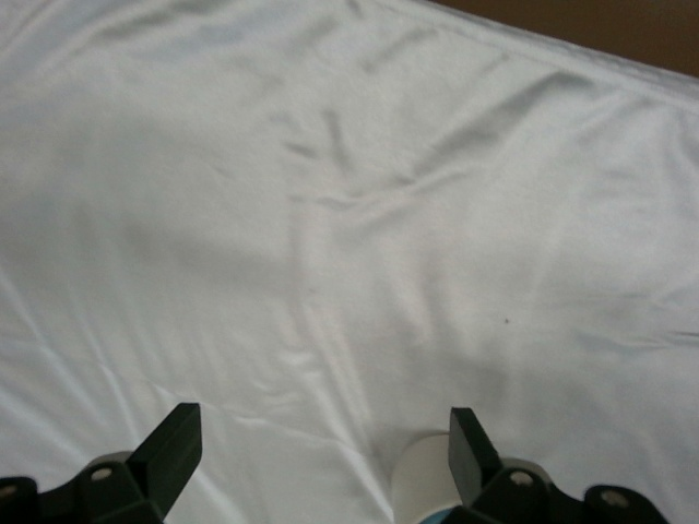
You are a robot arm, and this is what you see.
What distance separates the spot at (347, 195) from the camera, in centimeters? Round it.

32 centimeters.

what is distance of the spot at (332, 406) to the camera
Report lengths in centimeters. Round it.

35 centimeters.

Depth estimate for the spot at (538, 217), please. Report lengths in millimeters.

320 millimeters.

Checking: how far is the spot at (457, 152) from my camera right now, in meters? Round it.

0.31 meters.

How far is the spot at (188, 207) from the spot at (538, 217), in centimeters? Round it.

27 centimeters.

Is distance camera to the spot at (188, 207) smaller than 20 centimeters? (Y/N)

N.

